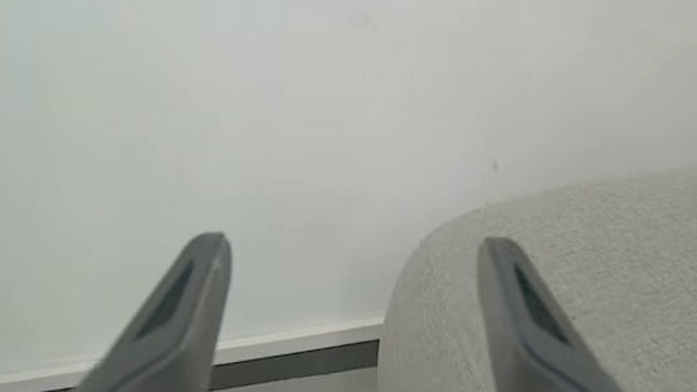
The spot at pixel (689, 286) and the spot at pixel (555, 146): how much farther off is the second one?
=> ~0.380 m
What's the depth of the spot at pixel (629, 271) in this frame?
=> ~0.342 m
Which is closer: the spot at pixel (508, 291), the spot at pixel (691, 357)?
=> the spot at pixel (508, 291)
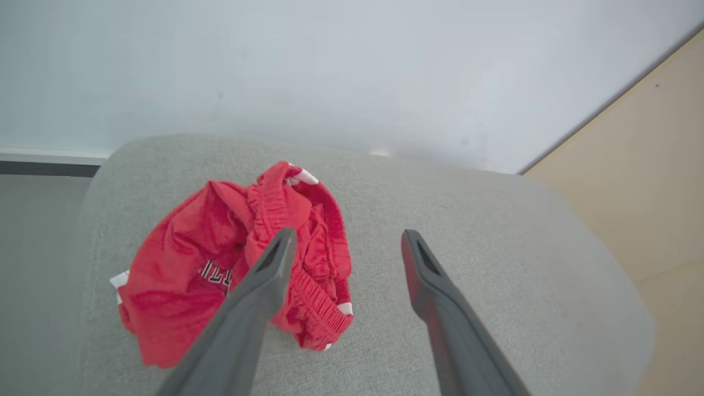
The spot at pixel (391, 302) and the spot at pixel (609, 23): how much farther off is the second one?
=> ~0.291 m
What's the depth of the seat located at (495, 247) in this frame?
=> ~0.354 m
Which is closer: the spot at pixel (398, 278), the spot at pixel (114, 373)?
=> the spot at pixel (114, 373)
